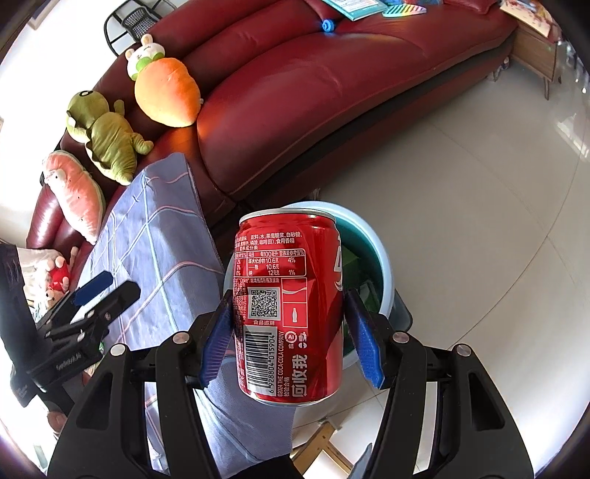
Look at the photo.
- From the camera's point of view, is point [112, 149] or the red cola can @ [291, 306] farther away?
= point [112, 149]
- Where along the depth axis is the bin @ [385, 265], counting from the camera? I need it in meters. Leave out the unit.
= 0.237
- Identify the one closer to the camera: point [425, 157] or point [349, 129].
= point [349, 129]
